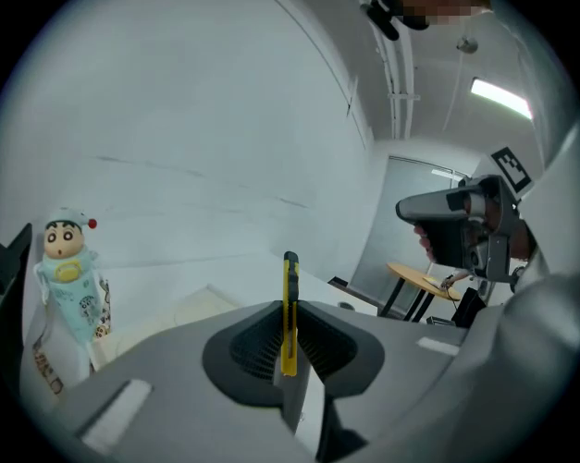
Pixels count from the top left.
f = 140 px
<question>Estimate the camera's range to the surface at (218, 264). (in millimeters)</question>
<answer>Approx. 494 millimeters.</answer>
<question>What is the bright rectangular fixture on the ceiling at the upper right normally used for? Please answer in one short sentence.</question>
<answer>It is normally used to illuminate the room.</answer>
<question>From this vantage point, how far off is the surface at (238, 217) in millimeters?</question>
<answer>Approx. 563 millimeters.</answer>
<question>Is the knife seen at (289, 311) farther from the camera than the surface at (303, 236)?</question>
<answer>No.</answer>
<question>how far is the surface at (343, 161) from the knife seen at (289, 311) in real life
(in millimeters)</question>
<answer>Approx. 1421 millimeters.</answer>
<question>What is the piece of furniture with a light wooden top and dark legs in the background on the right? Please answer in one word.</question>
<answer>Table</answer>
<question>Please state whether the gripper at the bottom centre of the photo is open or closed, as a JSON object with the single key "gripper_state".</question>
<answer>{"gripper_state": "closed"}</answer>
